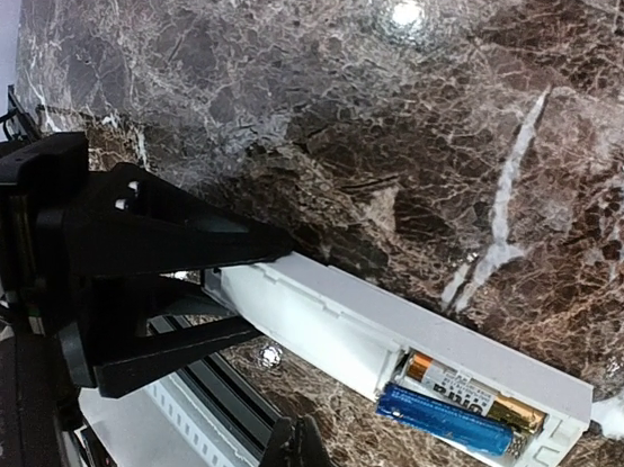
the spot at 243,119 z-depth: 0.153 m.
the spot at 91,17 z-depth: 0.224 m.
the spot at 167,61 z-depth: 0.176 m.
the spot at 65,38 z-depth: 0.262 m.
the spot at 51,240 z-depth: 0.094 m.
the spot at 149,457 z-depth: 0.363 m.
